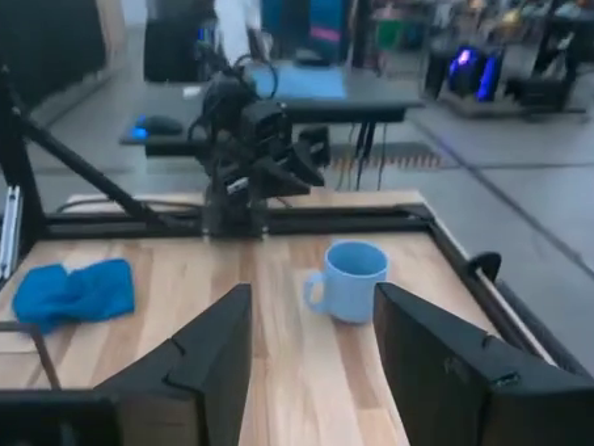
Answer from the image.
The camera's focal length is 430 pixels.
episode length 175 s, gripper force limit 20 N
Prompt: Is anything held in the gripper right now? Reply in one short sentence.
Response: No, the jaws are open and not holding anything.

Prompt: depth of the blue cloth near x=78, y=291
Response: Its depth is about 58.3 cm.

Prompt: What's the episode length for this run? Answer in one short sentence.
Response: The episode length is 175 s.

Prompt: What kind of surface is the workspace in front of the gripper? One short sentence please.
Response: It's a light wood tabletop with a dark frame along its edges.

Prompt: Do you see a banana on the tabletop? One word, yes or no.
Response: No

